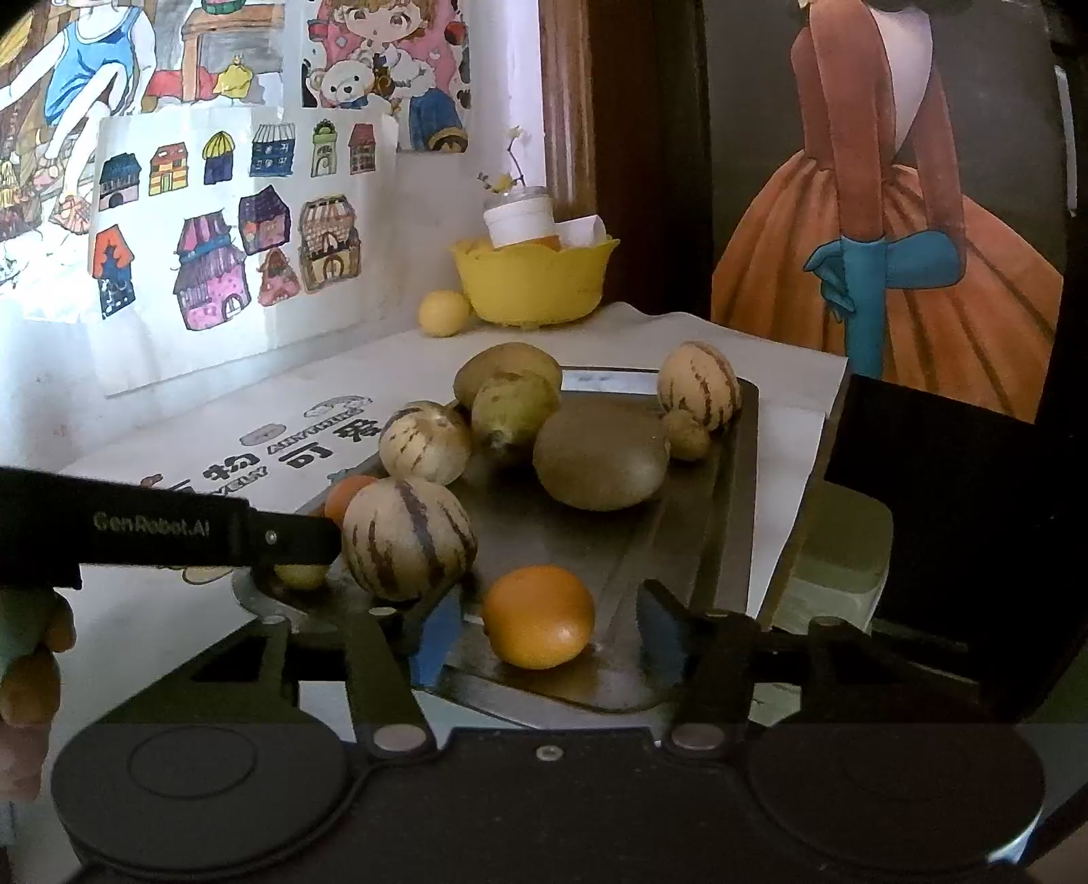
With a close-up lens at one fixed working distance, which of the yellow bowl at (527,283) or the orange at (538,612) would take more scanning to image completely? Answer: The yellow bowl
With a single light equally far from each, which of the yellow bowl at (527,283) or the orange at (538,612) would shade a tinier patch of the surface behind it? Answer: The orange
